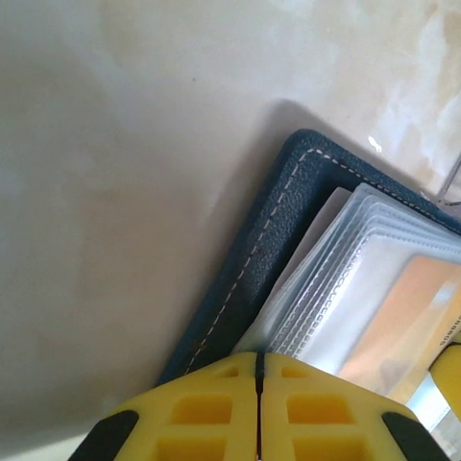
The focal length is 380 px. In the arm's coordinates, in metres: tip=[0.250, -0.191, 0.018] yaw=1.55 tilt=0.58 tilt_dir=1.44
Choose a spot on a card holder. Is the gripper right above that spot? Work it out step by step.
Card holder: at (311, 165)
Going straight down, the gripper lands at: (244, 352)
Gap right in the image ≈ 0.012 m
Gap up in the image ≈ 0.050 m
Image right, in the arm's axes = (cos(yaw), sin(yaw)) = (cos(1.55), sin(1.55)) = (0.021, 1.000)
Image up, in the arm's axes = (-sin(yaw), cos(yaw)) = (-1.000, 0.021)
Move = gap right × image right + gap up × image up = 0.012 × (0.021, 1.000) + 0.050 × (-1.000, 0.021) = (-0.050, 0.013) m
Target = tip + move = (0.250, -0.191) + (-0.050, 0.013) = (0.200, -0.178) m
Distance to move = √((-0.050)² + 0.013²) = 0.052 m
Lined up (within 0.02 m)? 0.052 ≥ 0.02, so no
